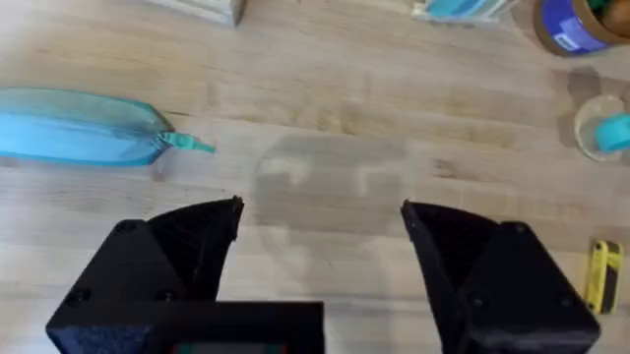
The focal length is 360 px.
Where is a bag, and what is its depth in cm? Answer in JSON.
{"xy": [79, 128], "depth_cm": 38.6}
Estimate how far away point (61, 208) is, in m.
0.443
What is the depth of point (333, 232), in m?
0.488
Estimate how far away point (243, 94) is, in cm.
47.1
